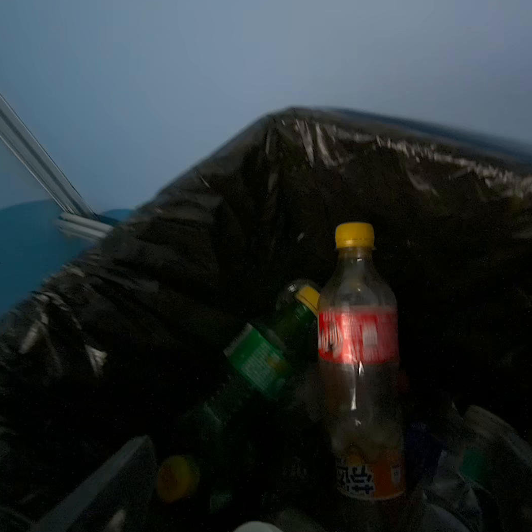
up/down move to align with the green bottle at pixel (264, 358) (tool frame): down 12 centimeters
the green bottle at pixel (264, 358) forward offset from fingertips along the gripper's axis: 16 centimeters
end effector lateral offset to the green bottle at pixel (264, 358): left 4 centimeters
